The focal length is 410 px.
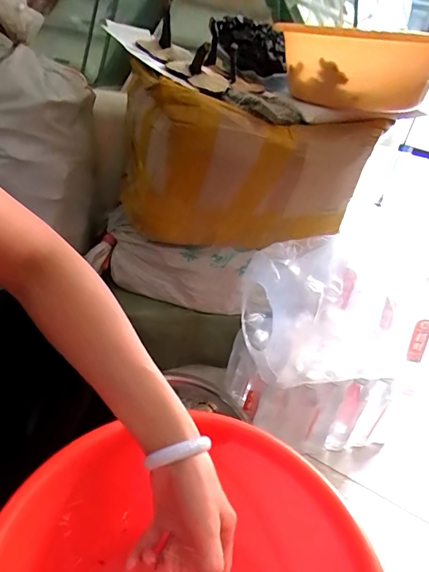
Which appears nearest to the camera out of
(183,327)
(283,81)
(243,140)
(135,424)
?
(135,424)

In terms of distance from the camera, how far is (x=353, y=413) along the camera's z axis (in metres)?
0.87

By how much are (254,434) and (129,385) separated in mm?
204

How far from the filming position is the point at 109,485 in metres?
0.55

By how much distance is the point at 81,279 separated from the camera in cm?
36.3

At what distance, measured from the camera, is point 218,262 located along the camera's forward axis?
33.87 inches

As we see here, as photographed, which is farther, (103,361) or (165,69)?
(165,69)

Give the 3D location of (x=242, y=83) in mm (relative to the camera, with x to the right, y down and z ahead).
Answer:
(53, -391, 795)

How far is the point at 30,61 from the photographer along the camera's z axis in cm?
74.5

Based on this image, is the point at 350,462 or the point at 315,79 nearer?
the point at 315,79

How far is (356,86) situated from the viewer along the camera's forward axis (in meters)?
0.76

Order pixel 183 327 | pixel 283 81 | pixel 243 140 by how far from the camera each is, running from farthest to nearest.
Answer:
pixel 183 327
pixel 283 81
pixel 243 140

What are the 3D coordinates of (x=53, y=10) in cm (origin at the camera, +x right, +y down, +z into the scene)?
(-46.2, -79.1, 118.8)

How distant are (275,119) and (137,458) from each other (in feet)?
1.92

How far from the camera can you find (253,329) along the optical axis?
33.58 inches

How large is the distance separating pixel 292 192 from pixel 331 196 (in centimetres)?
8.3

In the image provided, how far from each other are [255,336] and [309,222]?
255 millimetres

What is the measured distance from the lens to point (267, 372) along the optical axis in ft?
2.45

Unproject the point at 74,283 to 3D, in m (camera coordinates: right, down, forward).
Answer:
(-0.121, -0.002, 0.358)

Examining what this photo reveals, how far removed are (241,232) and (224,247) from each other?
1.96 inches

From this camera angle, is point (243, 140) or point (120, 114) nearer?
point (243, 140)

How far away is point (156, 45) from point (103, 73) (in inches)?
11.01

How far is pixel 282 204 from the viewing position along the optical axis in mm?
797
